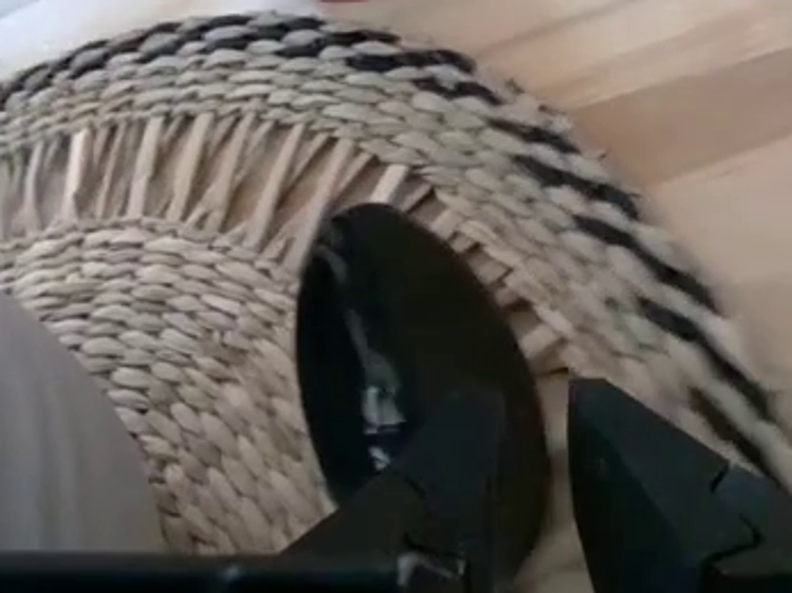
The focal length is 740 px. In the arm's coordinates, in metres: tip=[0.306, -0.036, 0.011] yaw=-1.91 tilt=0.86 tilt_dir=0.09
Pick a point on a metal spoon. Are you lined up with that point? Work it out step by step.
Metal spoon: at (405, 370)
Spot straight below the gripper: (589, 423)
Error right in the picture ≈ -0.021 m
Error up in the picture ≈ 0.004 m
Picture right, in the arm's axes = (cos(yaw), sin(yaw)) = (cos(-1.91), sin(-1.91)) = (-0.333, -0.943)
Picture up, in the arm's axes = (-sin(yaw), cos(yaw)) = (0.943, -0.333)
Move = error right × picture right + error up × picture up = -0.021 × (-0.333, -0.943) + 0.004 × (0.943, -0.333) = (0.011, 0.018) m
Target = tip + move = (0.306, -0.036) + (0.011, 0.018) = (0.317, -0.018) m
Distance to move = √(0.011² + 0.018²) = 0.021 m
Lined up (within 0.02 m)? 0.021 ≥ 0.02, so no
